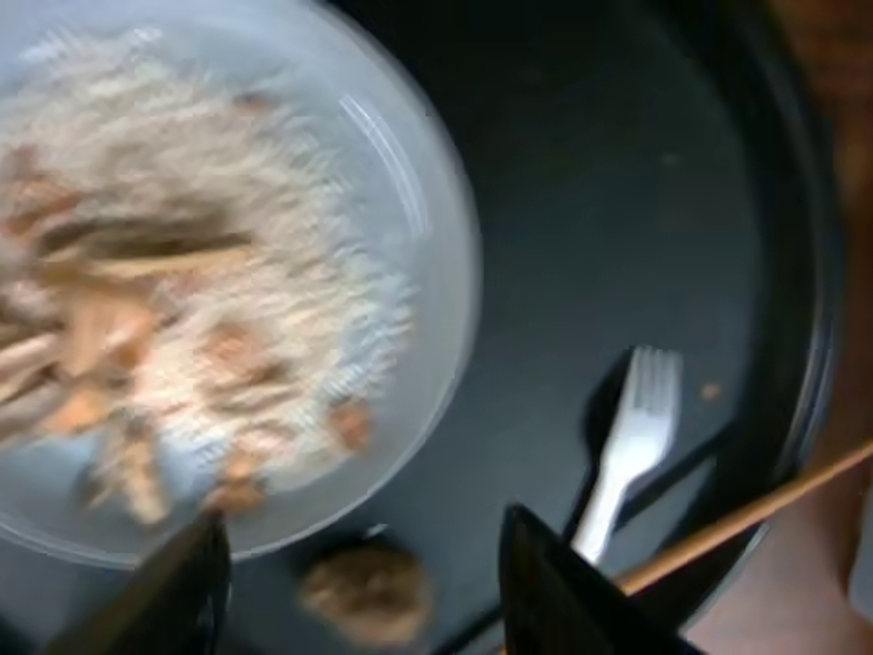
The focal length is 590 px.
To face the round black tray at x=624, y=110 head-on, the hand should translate 88 mm to the right and 51 mm up.
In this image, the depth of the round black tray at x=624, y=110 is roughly 200 mm.
